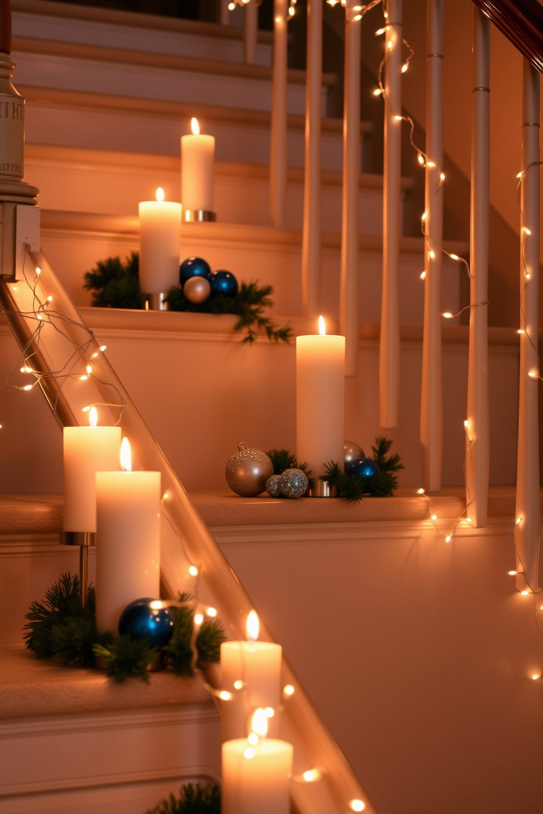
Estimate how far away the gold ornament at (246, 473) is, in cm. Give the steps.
Endpoints: (260, 450), (238, 494)
Real size ~ 7.5 cm
Size in pixels = sqrt((260 - 238)**2 + (494 - 450)**2) = 49 px
Focal length ~ 1880 px
Distance from the camera = focal length * real size / size in pixels = 1880 * 7.5 / 49 = 287.8 cm
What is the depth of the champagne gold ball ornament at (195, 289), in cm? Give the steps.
Endpoints: (183, 290), (211, 290)
Real size ~ 4.5 cm
Size in pixels = 211 - 183 = 28 px
Distance from the camera = focal length * real size / size in pixels = 1880 * 4.5 / 28 = 302.1 cm
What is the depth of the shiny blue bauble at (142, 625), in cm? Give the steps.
Endpoints: (118, 622), (174, 622)
Real size ~ 7.1 cm
Size in pixels = 174 - 118 = 56 px
Distance from the camera = focal length * real size / size in pixels = 1880 * 7.1 / 56 = 238.4 cm
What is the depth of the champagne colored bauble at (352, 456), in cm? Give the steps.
Endpoints: (345, 440), (345, 470)
Real size ~ 4.5 cm
Size in pixels = 470 - 440 = 30 px
Distance from the camera = focal length * real size / size in pixels = 1880 * 4.5 / 30 = 282.0 cm
